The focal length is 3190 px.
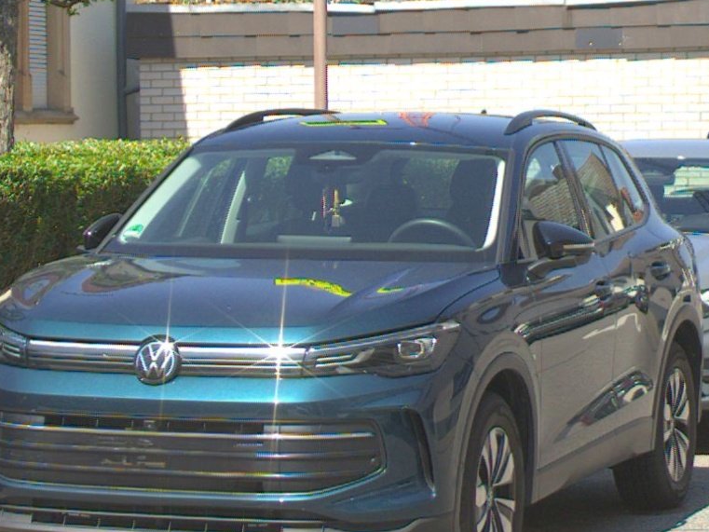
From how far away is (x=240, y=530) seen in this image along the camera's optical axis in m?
10.2

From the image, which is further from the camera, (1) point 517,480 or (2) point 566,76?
(2) point 566,76

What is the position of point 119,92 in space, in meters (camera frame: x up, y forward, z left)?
(1.79, 33.25, 2.45)

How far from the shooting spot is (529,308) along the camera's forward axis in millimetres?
11158

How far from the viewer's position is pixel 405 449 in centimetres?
1022

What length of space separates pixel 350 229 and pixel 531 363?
3.56 feet

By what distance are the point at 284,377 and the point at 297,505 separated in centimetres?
44

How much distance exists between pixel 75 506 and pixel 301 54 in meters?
22.0

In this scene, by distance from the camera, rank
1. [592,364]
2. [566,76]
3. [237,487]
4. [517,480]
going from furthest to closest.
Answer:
[566,76], [592,364], [517,480], [237,487]

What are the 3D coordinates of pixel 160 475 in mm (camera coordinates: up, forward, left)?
(-673, 10350, 627)

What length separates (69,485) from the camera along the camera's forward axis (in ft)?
34.4

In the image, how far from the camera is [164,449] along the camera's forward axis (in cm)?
1029

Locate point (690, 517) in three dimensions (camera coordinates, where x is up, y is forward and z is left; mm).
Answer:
(-1034, 13216, -1391)

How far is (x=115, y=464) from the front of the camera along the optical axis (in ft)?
34.0

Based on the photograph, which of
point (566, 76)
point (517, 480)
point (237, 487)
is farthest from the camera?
point (566, 76)

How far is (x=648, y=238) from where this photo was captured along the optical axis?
12880mm

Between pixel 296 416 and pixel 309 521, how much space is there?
34cm

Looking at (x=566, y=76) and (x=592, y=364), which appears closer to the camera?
(x=592, y=364)

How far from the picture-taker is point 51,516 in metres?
10.4

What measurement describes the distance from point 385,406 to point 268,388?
1.26ft

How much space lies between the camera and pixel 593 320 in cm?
1145

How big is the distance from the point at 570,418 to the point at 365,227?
93.6 inches

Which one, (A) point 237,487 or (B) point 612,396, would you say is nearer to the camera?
(A) point 237,487
